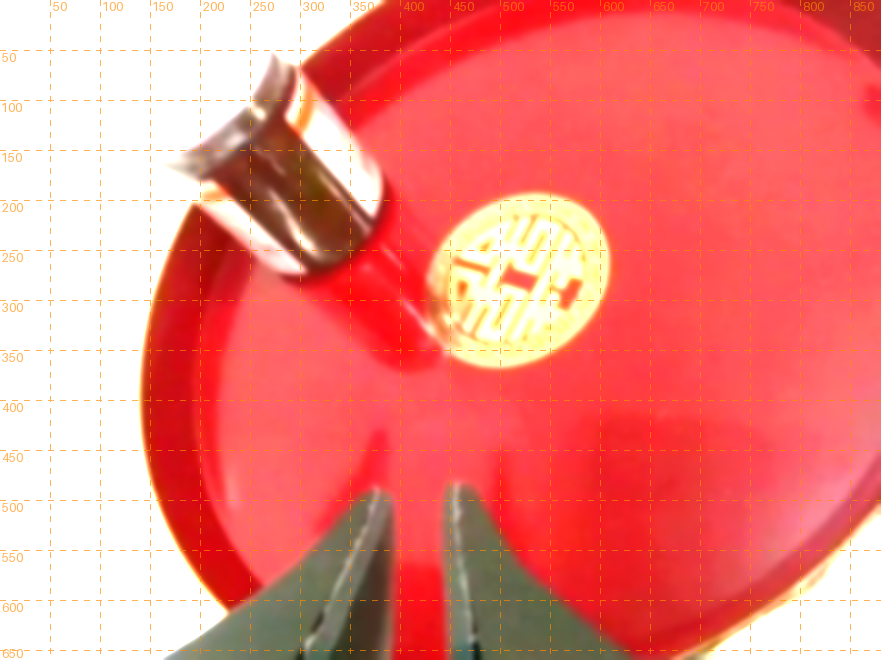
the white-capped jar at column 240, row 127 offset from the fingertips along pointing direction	17.9 cm
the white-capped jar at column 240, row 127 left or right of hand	left
